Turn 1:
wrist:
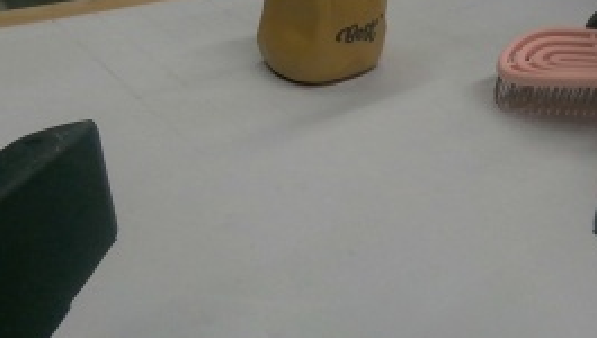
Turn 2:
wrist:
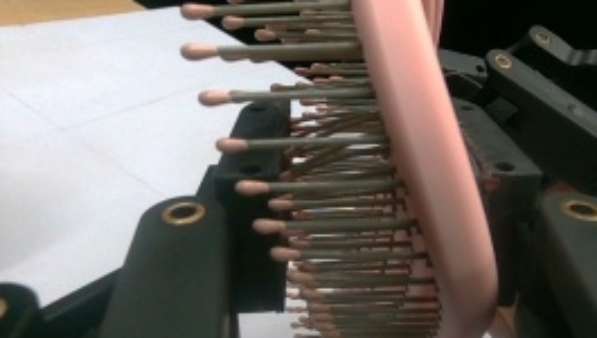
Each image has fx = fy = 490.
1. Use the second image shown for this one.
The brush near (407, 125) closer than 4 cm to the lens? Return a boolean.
False
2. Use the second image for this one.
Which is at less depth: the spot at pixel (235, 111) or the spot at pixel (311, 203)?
spot at pixel (311, 203)
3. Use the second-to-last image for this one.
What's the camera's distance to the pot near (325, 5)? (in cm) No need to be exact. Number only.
28
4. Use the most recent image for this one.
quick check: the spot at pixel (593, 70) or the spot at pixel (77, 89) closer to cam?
spot at pixel (593, 70)
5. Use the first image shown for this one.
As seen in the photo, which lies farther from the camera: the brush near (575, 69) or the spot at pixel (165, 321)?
brush near (575, 69)
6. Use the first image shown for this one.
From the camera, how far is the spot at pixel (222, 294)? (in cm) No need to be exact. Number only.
18
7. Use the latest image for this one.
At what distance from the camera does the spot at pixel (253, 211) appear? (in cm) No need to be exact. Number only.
9
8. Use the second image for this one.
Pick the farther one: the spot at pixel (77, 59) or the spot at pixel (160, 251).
spot at pixel (77, 59)
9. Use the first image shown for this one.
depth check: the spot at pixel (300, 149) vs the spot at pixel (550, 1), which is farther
spot at pixel (550, 1)
